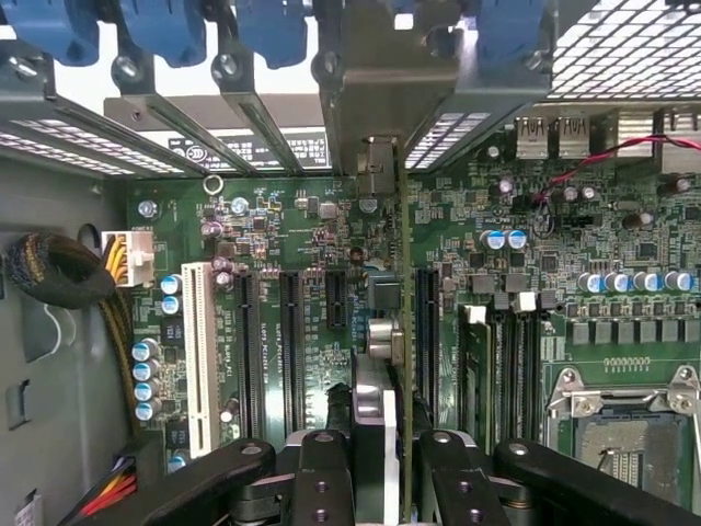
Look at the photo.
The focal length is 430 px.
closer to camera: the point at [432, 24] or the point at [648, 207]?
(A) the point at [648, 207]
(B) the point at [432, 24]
(B) the point at [432, 24]
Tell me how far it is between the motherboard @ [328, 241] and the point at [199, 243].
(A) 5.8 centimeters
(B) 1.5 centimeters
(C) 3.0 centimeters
(A) 5.8 centimeters
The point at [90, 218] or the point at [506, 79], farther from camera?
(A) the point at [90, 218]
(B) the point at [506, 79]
(A) the point at [90, 218]
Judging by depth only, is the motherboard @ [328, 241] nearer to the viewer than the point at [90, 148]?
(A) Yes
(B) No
(B) No
